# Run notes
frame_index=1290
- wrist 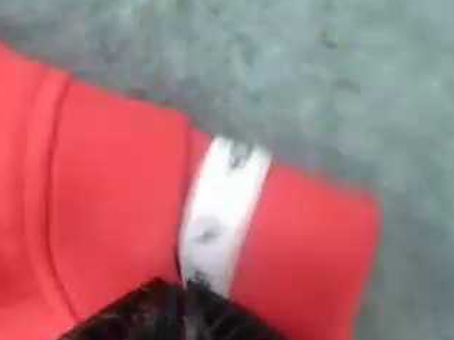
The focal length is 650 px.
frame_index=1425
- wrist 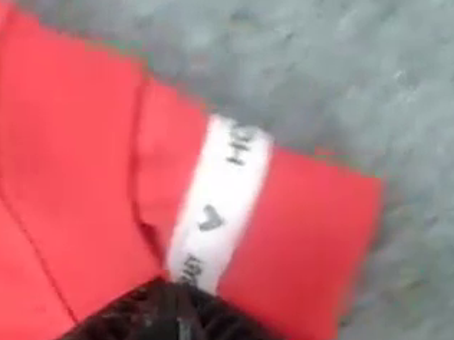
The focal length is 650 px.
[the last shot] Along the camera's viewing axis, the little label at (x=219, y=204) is 5 in out.
